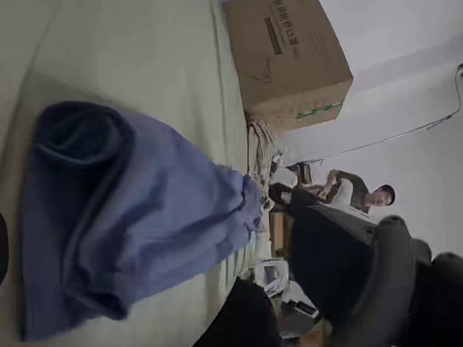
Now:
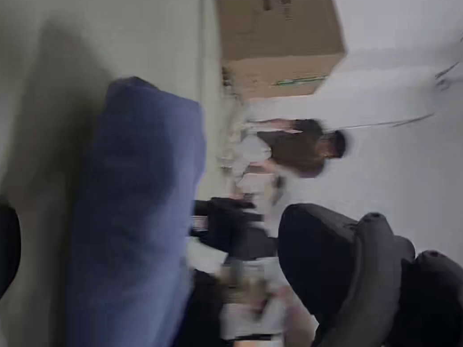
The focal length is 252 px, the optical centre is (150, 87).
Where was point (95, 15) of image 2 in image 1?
[160, 114]
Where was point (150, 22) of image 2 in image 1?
[185, 104]
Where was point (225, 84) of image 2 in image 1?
[249, 125]
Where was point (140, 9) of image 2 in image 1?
[179, 98]
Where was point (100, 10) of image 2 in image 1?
[161, 110]
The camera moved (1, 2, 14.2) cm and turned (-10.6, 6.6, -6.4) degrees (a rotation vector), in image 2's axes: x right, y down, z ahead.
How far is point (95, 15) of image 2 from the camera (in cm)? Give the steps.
Match in image 1: (160, 114)
Lens distortion: small
Corrected for the turn = (160, 114) rotated by (10.6, -6.6, 6.4) degrees = (130, 67)
Shift in y = 67 - 15 = 52 px
Pixels from centre = 67 - 87 = -20 px
Depth = (focal length * move down - pixels from centre * move ahead) / shift = (252 * 2 - (-20) * 14.2) / 52 = (504 - (-284)) / 52 = 788 / 52 = 15.2 cm
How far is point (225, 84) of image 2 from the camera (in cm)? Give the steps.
Match in image 1: (249, 125)
Lens distortion: too large to triangulate
Depth ~ 89.0 cm
